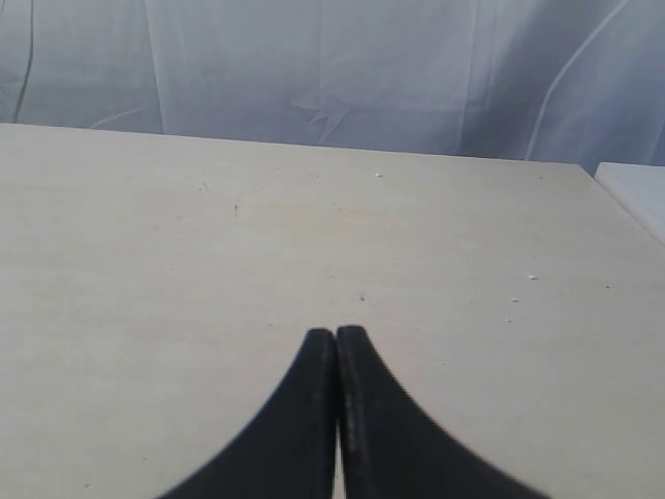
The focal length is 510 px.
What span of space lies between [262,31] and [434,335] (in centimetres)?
54.3

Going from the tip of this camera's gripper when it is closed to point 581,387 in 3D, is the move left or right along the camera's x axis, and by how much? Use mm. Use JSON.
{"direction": "right", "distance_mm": 175}

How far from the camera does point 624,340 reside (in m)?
0.410

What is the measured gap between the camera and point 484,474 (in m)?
0.063

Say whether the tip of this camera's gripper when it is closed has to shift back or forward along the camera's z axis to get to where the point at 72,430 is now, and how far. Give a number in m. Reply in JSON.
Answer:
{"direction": "forward", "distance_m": 0.184}

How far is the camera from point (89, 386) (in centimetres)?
33.3

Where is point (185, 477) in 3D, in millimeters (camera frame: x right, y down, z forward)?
(-80, 138, 285)

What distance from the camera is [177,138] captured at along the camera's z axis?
68.2 centimetres

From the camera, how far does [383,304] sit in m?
0.425

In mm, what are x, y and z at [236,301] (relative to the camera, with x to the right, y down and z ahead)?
(-76, 59, 412)

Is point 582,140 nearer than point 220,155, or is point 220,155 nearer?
point 220,155

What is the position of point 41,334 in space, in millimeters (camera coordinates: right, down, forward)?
(-206, 75, 368)

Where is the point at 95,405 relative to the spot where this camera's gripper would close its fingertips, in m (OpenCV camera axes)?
(-0.148, 0.076, 0.200)

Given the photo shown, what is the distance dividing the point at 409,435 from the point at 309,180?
0.544 metres

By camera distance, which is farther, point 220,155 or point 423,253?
point 220,155

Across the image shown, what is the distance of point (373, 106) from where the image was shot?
2.647 ft

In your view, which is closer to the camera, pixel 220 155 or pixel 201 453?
pixel 201 453

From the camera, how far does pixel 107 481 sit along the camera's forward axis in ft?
0.919

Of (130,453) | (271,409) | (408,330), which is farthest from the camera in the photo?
(408,330)

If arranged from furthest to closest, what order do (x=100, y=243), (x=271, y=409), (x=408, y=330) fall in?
(x=100, y=243)
(x=408, y=330)
(x=271, y=409)

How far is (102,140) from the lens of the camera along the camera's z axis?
658mm

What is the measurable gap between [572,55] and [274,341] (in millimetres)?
641

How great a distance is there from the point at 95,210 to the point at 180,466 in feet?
1.019

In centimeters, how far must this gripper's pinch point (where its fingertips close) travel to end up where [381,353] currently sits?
26.5

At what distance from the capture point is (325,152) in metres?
0.684

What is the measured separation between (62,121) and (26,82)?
0.074 m

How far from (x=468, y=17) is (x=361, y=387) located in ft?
2.449
